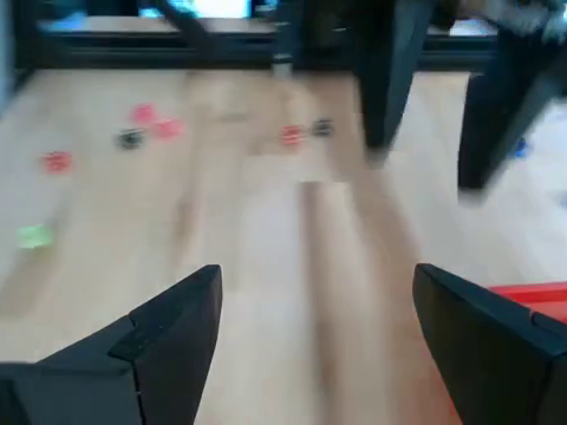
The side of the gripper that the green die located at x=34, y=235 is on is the left.
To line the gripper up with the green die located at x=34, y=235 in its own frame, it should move 19.9 centimeters to the left and 6.0 centimeters down.
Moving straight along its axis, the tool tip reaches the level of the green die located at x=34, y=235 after 16.1 centimeters.
